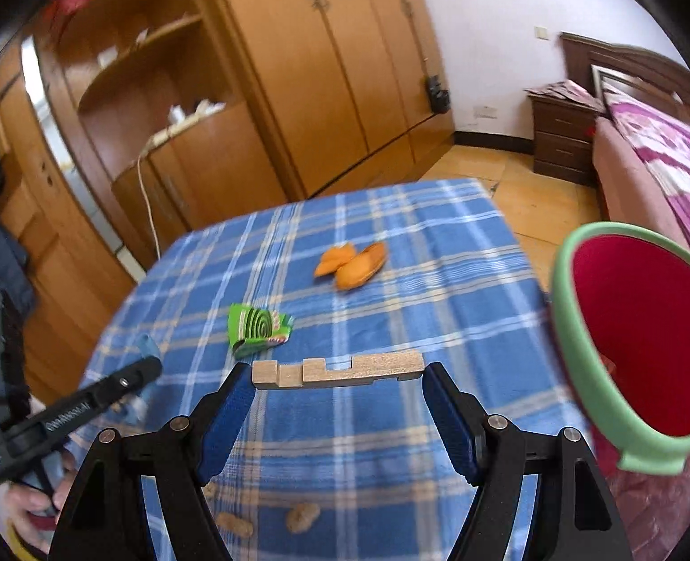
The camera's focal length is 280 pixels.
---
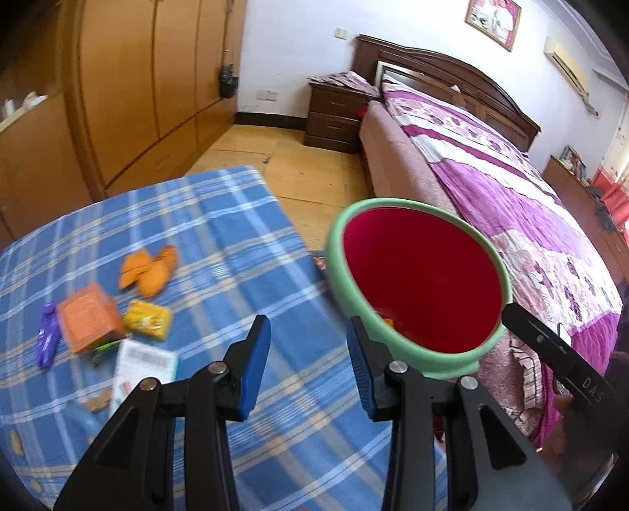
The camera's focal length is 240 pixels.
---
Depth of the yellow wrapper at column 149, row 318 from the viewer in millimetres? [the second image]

171 millimetres

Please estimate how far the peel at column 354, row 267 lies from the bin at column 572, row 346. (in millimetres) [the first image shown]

186 millimetres

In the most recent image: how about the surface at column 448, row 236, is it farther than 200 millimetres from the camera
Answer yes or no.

Yes

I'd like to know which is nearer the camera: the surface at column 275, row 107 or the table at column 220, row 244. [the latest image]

The table at column 220, row 244

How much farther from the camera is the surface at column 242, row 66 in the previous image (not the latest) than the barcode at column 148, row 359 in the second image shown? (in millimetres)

466 millimetres

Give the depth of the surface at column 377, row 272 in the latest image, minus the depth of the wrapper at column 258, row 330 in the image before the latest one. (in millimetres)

173 millimetres

